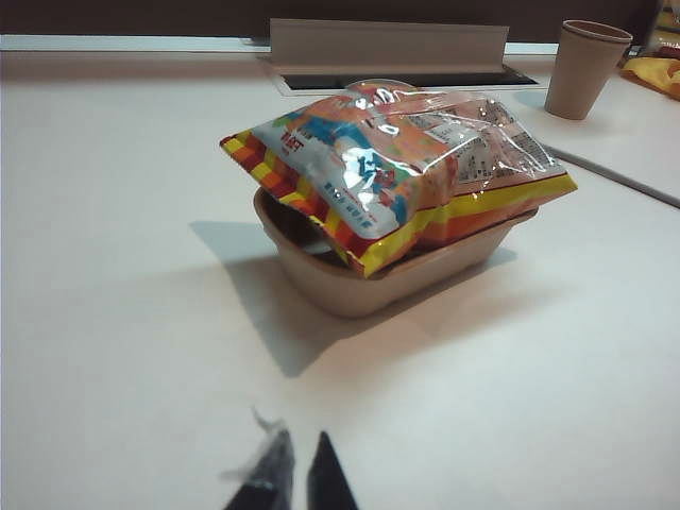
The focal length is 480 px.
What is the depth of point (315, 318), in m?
0.284
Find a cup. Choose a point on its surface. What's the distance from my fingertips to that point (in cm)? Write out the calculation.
Where the fingertips would meet: at (301, 449), depth ≈ 9.5 cm
Cup: at (591, 50), depth ≈ 54.8 cm
Ahead = object depth - fingertip depth = 54.8 - 9.5 = 45.3 cm
Right of the fingertips ≈ 28.3 cm
Down from the fingertips ≈ -27.1 cm
Straight-line distance = √(ahead² + right² + down²) = √(45.3² + 28.3² + (-27.1)²) = 59.9 cm
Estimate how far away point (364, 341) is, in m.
0.275
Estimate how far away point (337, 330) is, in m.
0.278
